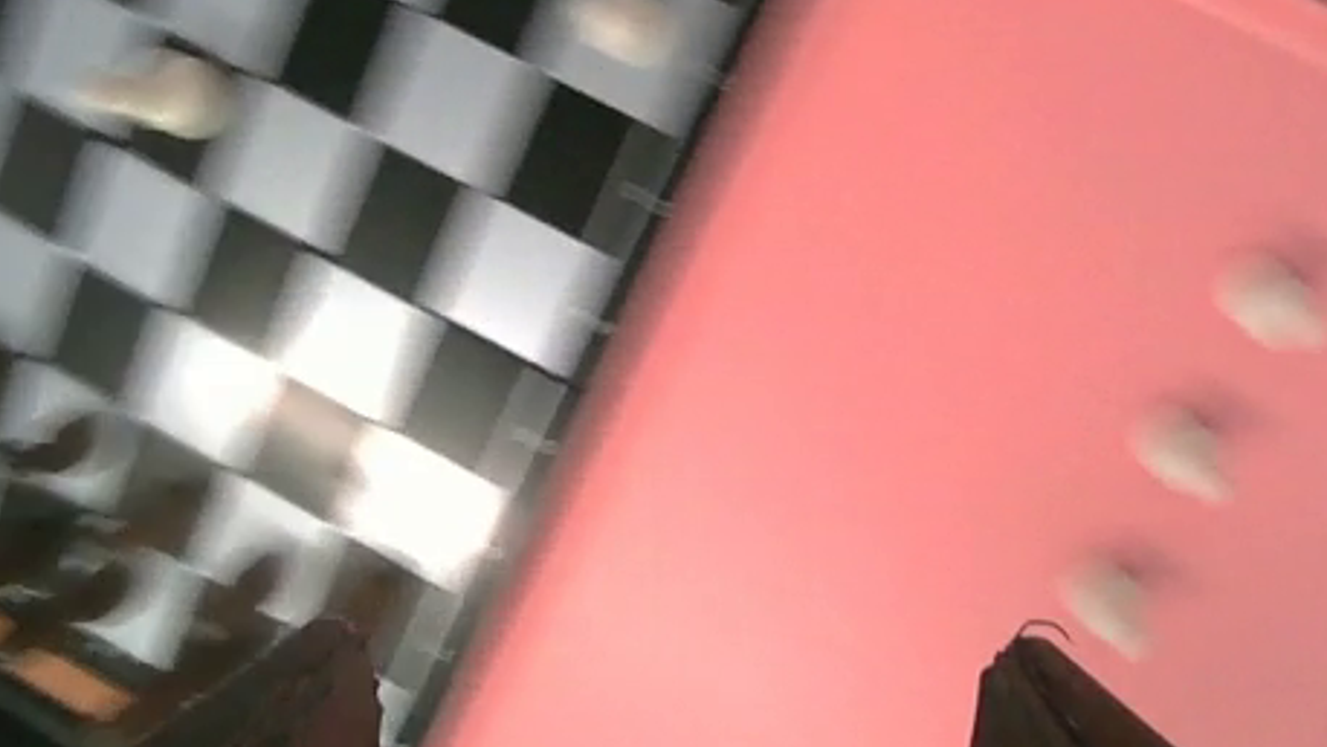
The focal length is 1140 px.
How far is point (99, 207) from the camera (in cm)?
28.7
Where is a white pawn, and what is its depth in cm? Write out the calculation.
Position in the image: (181, 96)
Endpoints: (147, 125), (171, 50)
Size in pixels = sqrt((171 - 147)^2 + (125 - 50)^2) = 79 px
True size ≈ 1.9 cm
Depth = focal length * true size / size in pixels = 1140 * 1.9 / 79 = 27.4 cm
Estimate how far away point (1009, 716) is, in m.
0.084
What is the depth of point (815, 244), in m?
0.267
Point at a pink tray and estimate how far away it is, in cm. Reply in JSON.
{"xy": [1024, 111], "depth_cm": 25.4}
